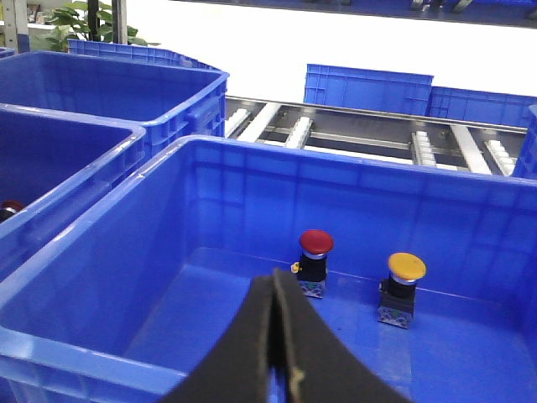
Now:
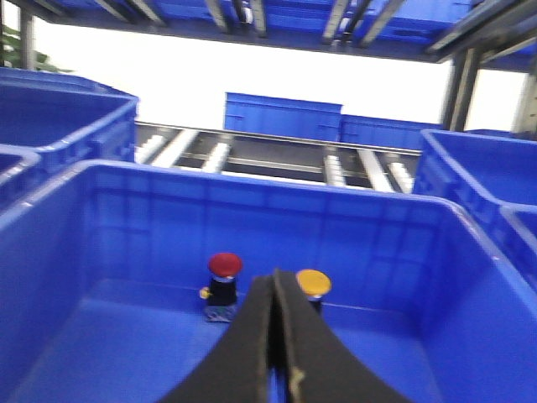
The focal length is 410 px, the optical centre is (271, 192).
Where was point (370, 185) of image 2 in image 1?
[465, 165]
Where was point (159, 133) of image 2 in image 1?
[242, 106]
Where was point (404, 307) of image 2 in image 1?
[503, 298]
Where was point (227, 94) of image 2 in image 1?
[309, 66]
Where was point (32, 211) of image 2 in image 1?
[143, 183]
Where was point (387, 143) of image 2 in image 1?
[481, 118]
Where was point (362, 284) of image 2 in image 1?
[458, 270]
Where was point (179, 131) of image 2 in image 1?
[263, 104]
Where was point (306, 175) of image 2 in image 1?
[392, 151]
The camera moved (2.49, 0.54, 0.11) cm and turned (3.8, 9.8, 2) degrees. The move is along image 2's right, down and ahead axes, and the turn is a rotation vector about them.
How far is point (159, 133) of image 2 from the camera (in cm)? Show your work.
In image 1: (242, 106)
Lens distortion: small
With the camera's turn undone = (242, 106) rotated by (-3.8, -9.8, -2) degrees = (168, 134)
Shift in x = 168 - 159 = 9 px, too small to triangulate
Depth ~ 108.6 cm
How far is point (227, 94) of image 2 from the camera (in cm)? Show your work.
In image 1: (309, 66)
Lens distortion: small
With the camera's turn undone = (309, 66) rotated by (-3.8, -9.8, -2) degrees = (235, 95)
Shift in x = 235 - 227 = 8 px, too small to triangulate
Depth ~ 124.2 cm
